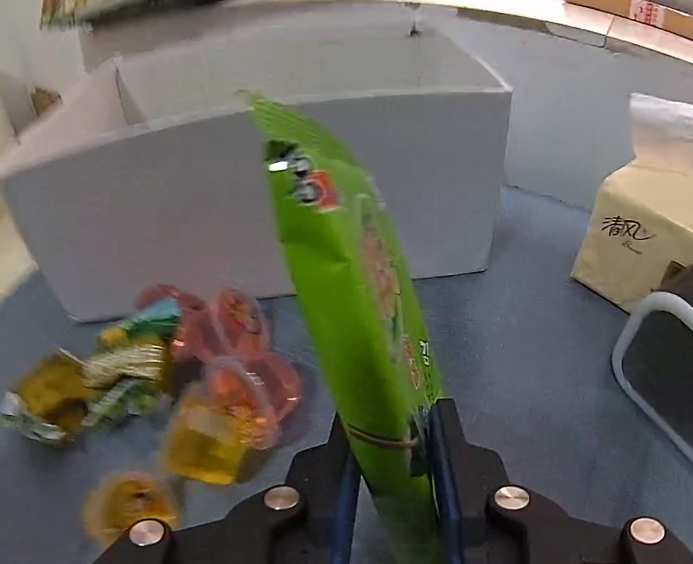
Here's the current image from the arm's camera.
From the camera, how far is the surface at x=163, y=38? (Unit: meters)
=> approx. 0.587 m
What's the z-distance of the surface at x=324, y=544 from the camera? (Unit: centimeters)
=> approx. 7.0 cm
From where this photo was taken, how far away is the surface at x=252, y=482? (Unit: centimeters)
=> approx. 18.9 cm
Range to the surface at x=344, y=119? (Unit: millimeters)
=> approx. 199 mm
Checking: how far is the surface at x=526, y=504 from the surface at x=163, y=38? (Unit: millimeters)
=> approx. 745 mm
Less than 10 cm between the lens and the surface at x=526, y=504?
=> yes
